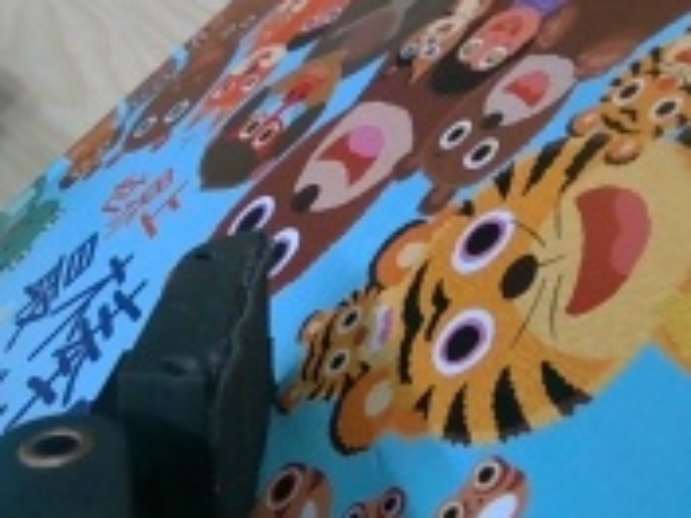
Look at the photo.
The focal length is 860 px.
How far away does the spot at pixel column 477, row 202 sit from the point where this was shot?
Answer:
115 millimeters
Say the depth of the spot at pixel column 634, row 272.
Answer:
84 millimeters
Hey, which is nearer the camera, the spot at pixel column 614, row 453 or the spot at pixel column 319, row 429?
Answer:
the spot at pixel column 614, row 453
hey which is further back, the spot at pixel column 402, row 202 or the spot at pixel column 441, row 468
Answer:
the spot at pixel column 402, row 202
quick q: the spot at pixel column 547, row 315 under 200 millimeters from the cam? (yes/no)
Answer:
yes
